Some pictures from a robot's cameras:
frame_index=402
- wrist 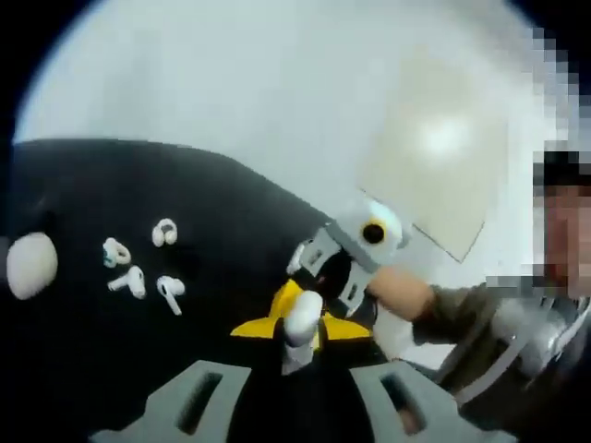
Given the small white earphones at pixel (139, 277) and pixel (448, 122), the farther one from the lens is pixel (448, 122).
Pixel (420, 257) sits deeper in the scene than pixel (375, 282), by 33.6 cm.
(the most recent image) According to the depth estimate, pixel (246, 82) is 57.9 cm from the camera.
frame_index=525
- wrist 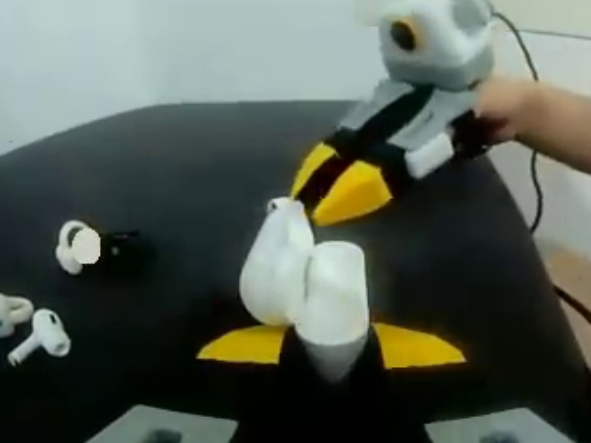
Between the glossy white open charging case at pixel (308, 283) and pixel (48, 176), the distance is 36.5 cm.
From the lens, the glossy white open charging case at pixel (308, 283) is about 12.0 cm away.
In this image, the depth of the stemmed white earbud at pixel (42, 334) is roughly 12.4 cm.
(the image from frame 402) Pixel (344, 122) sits 62.7 cm from the camera.
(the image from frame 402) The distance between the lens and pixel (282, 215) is 43.8 cm.
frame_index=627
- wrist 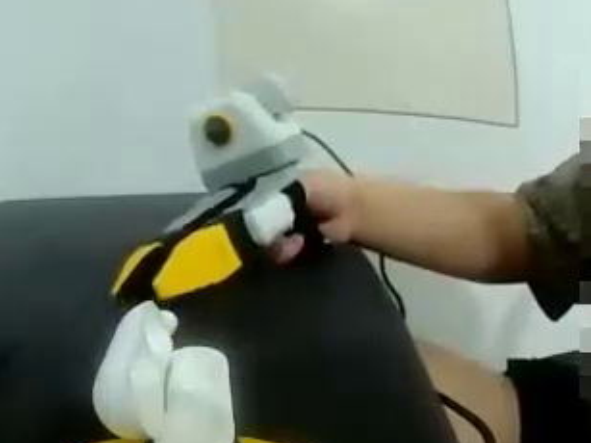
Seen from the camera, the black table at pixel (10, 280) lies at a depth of 26.3 cm.
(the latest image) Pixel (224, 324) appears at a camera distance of 21.7 cm.
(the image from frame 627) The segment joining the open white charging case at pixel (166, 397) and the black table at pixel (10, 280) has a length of 25.0 cm.
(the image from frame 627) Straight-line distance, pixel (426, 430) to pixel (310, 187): 19.1 cm.
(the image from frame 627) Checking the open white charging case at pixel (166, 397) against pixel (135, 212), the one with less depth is the open white charging case at pixel (166, 397).
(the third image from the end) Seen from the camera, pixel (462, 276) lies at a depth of 58.0 cm.
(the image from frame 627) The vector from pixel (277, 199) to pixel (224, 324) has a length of 8.0 cm.
